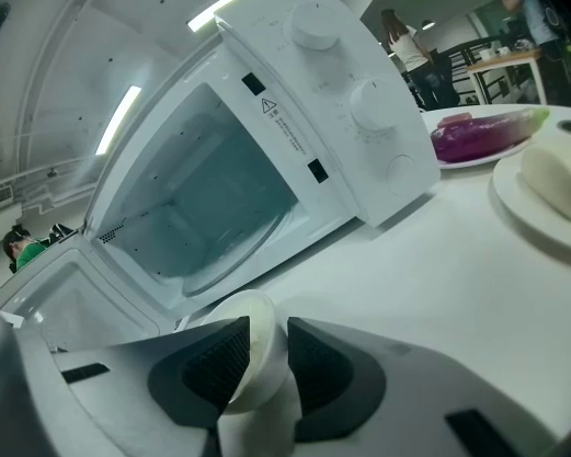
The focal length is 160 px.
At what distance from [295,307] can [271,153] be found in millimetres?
153

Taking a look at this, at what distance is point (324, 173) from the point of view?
160 mm

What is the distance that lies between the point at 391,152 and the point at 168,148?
297 mm

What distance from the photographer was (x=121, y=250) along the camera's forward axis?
0.198 m

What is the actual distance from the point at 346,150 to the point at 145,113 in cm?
20.2

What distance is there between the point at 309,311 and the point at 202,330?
0.100 m

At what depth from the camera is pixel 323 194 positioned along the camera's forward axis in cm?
16.8

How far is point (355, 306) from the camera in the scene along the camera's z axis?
123mm

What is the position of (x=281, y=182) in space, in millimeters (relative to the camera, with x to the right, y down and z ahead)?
(-10, -113, 399)

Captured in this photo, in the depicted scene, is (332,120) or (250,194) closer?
(332,120)

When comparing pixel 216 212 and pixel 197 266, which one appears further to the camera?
pixel 216 212

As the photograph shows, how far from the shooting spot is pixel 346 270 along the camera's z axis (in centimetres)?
15.7

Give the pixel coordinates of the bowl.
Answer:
(254, 343)

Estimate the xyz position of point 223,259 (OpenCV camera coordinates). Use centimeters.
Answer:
(-10.3, 5.0, 25.6)

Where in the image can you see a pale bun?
(566, 185)

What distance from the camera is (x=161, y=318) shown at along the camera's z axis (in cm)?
20.7

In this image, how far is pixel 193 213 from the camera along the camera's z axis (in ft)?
1.394

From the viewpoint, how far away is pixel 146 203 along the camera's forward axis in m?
0.274

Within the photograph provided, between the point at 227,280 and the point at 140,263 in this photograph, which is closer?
the point at 227,280
